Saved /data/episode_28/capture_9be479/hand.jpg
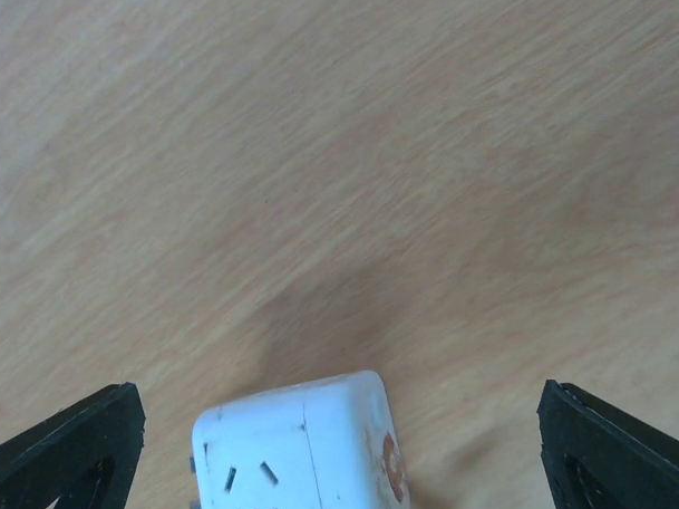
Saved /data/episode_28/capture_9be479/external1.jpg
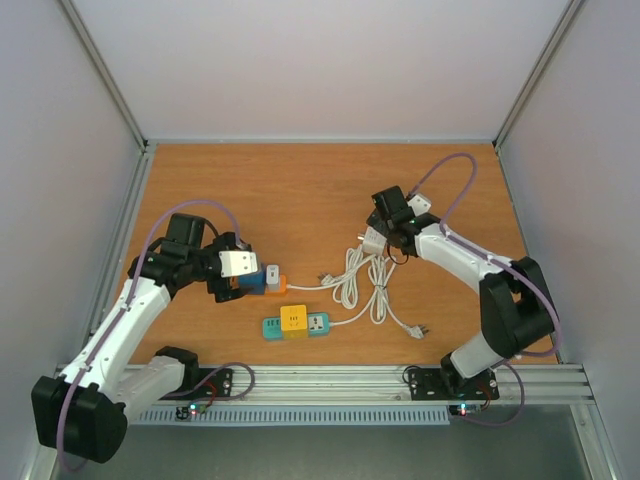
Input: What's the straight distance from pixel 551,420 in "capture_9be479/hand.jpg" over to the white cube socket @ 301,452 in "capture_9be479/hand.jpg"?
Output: Roughly 73 mm
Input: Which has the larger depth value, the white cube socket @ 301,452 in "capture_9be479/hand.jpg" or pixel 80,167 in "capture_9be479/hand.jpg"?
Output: Pixel 80,167 in "capture_9be479/hand.jpg"
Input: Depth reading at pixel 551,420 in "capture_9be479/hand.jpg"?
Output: Roughly 90 mm
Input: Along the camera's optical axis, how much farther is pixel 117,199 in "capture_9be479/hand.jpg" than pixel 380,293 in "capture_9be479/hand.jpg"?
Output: Roughly 50 mm
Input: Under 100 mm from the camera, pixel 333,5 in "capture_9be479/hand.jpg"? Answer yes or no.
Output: No
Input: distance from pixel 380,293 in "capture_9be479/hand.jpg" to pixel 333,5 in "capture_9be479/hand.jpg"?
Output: Roughly 147 mm
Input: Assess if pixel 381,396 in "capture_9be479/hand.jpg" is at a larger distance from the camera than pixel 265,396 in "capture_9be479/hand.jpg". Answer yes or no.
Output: Yes
